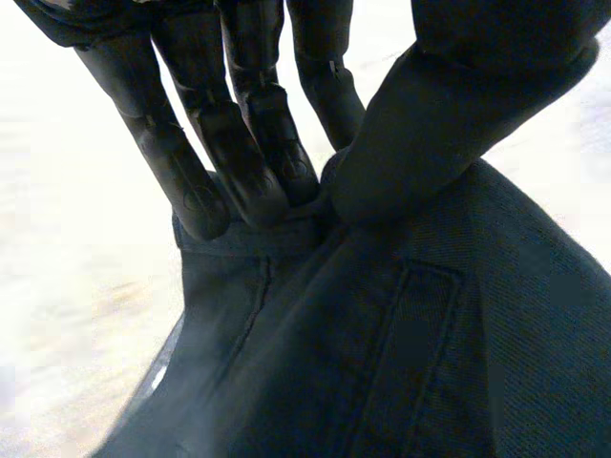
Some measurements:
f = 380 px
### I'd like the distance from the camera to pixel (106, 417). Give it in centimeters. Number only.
53.8

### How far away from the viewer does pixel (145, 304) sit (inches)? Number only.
22.6

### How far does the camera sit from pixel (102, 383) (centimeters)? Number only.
54.5

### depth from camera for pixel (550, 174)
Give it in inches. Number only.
28.4

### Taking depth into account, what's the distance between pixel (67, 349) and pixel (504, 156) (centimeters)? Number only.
81.4

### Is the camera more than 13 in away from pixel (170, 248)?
Yep.

